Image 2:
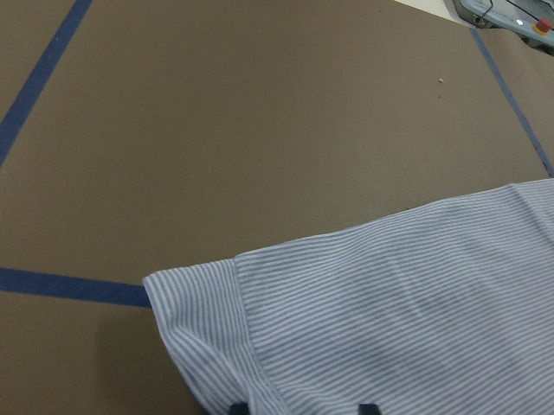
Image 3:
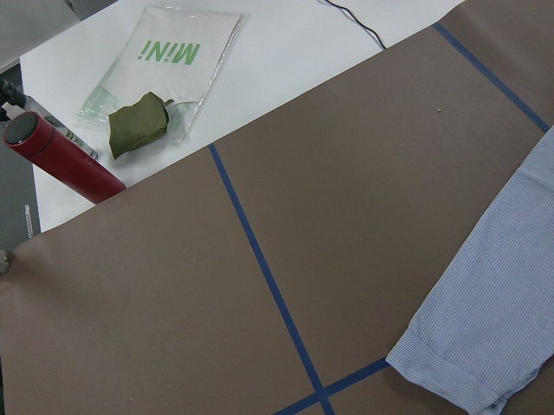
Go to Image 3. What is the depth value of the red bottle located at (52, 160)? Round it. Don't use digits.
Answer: sixty-two centimetres
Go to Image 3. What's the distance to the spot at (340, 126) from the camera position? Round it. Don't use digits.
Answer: fifty-nine centimetres
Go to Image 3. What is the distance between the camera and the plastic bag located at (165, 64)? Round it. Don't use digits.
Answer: ninety-one centimetres
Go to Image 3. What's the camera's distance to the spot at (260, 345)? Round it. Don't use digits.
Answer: forty-nine centimetres
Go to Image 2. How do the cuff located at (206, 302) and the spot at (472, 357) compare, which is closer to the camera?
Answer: the cuff located at (206, 302)
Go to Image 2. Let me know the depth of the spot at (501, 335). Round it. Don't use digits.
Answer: twenty-three centimetres
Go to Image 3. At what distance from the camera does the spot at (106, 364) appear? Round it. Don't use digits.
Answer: fifty-three centimetres
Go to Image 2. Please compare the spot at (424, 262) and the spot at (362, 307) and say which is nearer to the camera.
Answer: the spot at (362, 307)
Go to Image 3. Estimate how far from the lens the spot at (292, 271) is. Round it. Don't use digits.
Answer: fifty-two centimetres
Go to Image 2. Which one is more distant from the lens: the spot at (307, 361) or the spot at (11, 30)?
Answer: the spot at (11, 30)
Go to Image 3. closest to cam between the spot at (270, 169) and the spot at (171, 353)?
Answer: the spot at (171, 353)
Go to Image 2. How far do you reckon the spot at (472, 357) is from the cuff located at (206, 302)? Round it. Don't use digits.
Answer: fourteen centimetres
